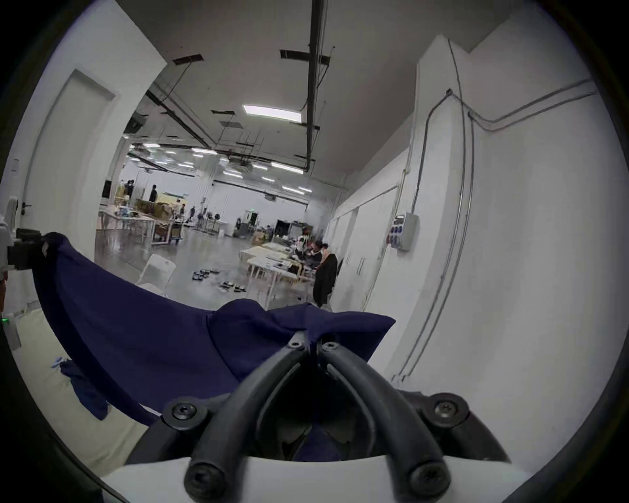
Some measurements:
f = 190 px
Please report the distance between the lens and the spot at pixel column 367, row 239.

approximately 275.5 centimeters

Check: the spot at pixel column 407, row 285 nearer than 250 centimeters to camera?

yes

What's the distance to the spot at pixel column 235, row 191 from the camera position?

approximately 548.1 centimeters

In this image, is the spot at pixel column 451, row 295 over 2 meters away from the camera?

no

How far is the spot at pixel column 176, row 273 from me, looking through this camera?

approximately 286.2 centimeters

